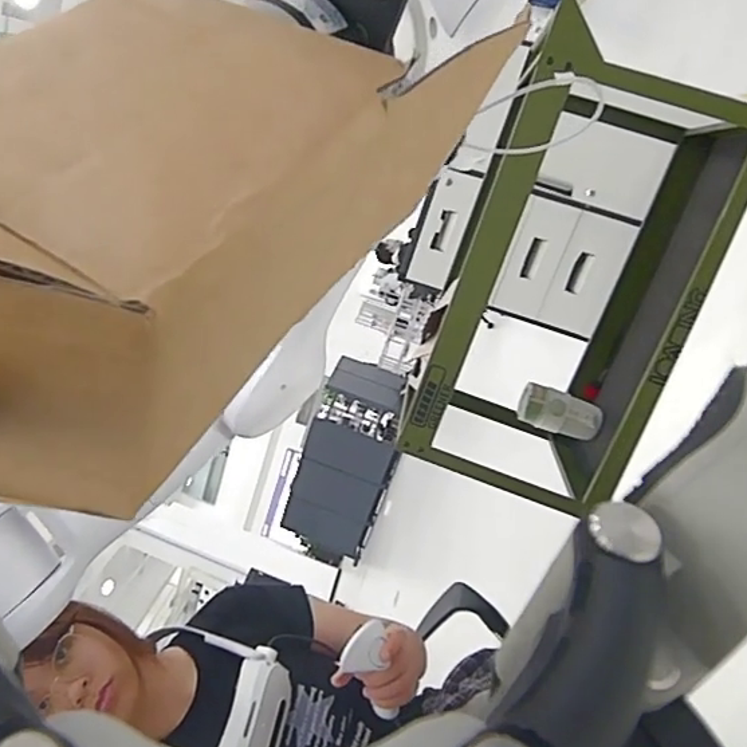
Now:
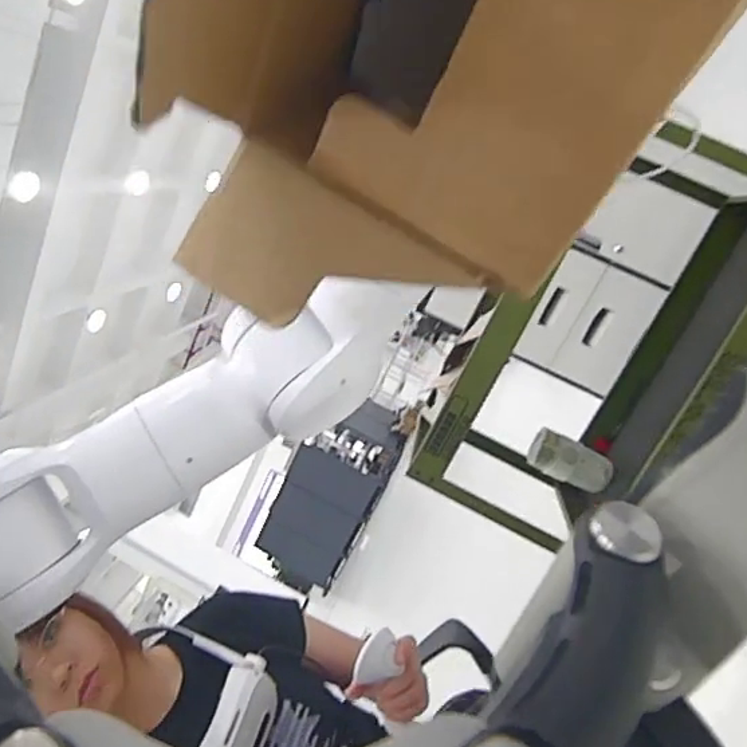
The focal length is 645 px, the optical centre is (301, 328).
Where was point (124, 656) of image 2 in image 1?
[136, 662]
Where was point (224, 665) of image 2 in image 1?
[237, 659]
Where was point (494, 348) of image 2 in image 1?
[465, 312]
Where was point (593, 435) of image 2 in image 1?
[580, 383]
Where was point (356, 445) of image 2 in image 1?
[367, 414]
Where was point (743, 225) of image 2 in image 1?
[704, 156]
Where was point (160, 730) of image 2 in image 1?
[178, 728]
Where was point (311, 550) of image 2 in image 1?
[337, 522]
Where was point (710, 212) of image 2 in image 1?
[669, 147]
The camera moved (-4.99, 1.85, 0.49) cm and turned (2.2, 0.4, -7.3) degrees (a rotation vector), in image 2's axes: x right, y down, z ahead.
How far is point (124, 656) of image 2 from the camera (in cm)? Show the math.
Same point in image 1: (136, 662)
Lens distortion: too large to triangulate
Depth by eye ≈ 77.7 cm
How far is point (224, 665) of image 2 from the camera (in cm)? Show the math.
Same point in image 1: (237, 659)
Lens distortion: too large to triangulate
Depth by eye ≈ 82.6 cm
